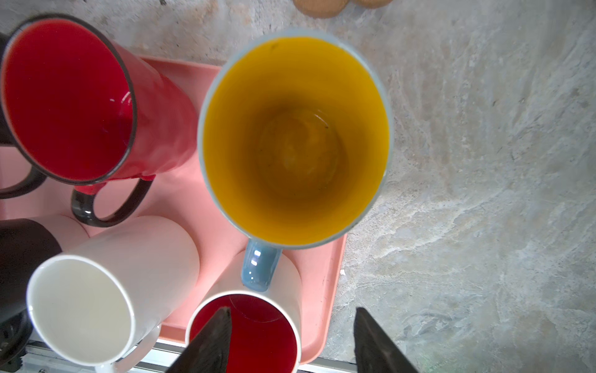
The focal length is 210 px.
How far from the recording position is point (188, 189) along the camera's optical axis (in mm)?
217

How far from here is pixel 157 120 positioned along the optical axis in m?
0.140

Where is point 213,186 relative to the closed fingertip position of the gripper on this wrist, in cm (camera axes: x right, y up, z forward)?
(-3.3, 5.7, 0.1)

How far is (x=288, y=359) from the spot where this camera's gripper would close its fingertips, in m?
0.092

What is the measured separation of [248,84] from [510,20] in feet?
0.765

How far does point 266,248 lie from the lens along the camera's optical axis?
10.9 centimetres

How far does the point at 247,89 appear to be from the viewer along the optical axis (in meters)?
0.106

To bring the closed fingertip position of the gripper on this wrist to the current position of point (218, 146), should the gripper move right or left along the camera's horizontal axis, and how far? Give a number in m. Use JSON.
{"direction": "left", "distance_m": 0.033}

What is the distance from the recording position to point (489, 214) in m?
0.202

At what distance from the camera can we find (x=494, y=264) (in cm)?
20.9

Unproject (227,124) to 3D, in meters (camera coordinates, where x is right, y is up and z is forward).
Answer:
(-0.031, 0.037, 0.107)

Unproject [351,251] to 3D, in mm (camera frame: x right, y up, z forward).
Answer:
(68, -49, 218)

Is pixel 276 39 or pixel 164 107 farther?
pixel 164 107

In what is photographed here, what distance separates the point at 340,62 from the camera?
0.090m

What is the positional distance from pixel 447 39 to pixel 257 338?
0.988 feet

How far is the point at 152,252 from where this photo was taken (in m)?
0.170

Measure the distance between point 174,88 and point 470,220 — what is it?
0.296 meters

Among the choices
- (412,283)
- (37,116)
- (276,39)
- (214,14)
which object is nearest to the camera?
(276,39)

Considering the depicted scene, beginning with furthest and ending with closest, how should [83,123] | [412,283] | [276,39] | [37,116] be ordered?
1. [412,283]
2. [83,123]
3. [37,116]
4. [276,39]

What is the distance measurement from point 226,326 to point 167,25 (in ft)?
0.801

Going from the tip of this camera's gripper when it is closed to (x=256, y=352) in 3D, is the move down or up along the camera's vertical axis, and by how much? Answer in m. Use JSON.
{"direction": "down", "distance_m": 0.074}

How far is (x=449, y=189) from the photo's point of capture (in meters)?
0.200

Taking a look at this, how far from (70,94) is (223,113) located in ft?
0.473

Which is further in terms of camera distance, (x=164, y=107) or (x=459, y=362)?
(x=459, y=362)

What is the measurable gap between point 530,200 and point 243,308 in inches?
11.56

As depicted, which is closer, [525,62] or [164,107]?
[164,107]

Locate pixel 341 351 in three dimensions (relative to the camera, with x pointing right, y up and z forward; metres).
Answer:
(0.063, -0.160, 0.239)
